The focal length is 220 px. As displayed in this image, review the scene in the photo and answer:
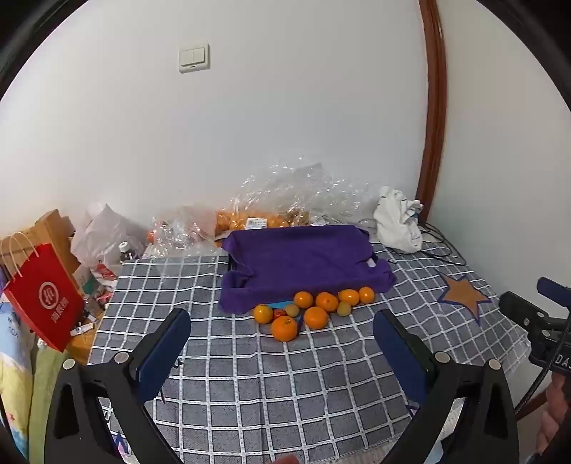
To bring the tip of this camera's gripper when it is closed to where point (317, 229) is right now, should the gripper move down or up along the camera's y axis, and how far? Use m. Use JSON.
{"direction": "up", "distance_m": 0.083}

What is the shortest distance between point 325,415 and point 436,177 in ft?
2.747

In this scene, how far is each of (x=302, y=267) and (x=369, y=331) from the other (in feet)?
0.674

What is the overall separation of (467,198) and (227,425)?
2.794 feet

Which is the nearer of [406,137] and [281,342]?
[281,342]

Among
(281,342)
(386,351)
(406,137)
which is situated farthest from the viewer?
(406,137)

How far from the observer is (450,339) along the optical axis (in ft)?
0.972

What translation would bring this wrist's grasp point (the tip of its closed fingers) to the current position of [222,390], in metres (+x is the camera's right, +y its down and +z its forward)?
(-0.084, 0.169, 0.127)

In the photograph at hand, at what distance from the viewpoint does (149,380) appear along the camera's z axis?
0.062 metres

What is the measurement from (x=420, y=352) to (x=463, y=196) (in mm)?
757

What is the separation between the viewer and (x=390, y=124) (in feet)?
1.940

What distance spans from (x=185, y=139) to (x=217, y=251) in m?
0.347

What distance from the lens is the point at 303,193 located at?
648 millimetres

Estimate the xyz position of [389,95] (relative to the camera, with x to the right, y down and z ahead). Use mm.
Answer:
(357, -506, 532)

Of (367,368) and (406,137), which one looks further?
(406,137)

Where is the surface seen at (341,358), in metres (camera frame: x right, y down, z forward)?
(0.093, 0.173, 0.302)

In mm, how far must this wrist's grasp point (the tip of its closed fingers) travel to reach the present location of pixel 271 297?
271

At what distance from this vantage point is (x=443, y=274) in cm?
45.3

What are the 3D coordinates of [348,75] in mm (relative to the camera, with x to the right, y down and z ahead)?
(201, -526, 491)

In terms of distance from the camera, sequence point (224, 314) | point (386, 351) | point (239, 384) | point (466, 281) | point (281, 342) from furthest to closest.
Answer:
point (466, 281), point (224, 314), point (281, 342), point (239, 384), point (386, 351)

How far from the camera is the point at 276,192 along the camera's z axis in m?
0.640

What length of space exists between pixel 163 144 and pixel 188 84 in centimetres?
19.5

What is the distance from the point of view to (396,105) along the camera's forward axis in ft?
1.817

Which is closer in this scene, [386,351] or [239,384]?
[386,351]

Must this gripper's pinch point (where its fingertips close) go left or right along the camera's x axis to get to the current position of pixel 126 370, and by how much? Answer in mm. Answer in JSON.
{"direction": "left", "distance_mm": 58}

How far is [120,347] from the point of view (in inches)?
11.17

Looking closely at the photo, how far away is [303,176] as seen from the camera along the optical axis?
0.643m
